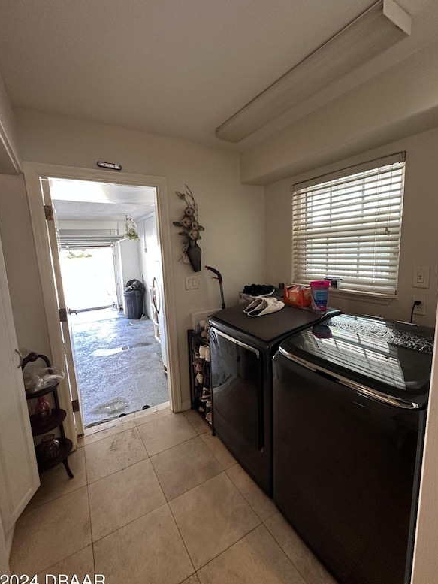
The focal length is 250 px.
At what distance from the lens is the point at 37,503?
5.25 ft

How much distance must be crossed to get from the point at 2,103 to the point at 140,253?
219 inches

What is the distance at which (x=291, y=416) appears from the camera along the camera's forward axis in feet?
4.04

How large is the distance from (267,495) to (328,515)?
56cm

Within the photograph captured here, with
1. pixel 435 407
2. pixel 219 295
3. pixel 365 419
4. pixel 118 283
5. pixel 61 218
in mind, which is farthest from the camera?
pixel 118 283

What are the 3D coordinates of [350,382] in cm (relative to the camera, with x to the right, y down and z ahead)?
(50, 34, 96)

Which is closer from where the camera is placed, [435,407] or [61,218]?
[435,407]

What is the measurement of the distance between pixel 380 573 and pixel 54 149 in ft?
9.08

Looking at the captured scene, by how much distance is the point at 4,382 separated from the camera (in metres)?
1.33

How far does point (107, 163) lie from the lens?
188cm

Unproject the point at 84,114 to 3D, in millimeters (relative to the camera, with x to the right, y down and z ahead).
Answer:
(-901, -1195, 1722)

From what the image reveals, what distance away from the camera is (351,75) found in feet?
4.47

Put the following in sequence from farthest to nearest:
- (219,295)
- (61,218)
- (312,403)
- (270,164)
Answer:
(61,218) > (219,295) > (270,164) > (312,403)

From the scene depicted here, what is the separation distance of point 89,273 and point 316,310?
7571 millimetres

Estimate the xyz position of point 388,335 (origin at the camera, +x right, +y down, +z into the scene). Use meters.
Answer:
(0.87, 0.22, 1.28)

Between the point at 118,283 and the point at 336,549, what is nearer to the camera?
the point at 336,549

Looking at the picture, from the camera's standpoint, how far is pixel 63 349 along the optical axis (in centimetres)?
190

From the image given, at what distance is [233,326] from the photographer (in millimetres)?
1641

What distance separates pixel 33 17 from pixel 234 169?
64.5 inches

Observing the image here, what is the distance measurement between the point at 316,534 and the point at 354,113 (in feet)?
7.36

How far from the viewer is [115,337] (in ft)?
16.2

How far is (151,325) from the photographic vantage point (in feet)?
18.5

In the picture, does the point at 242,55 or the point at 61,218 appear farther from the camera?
the point at 61,218
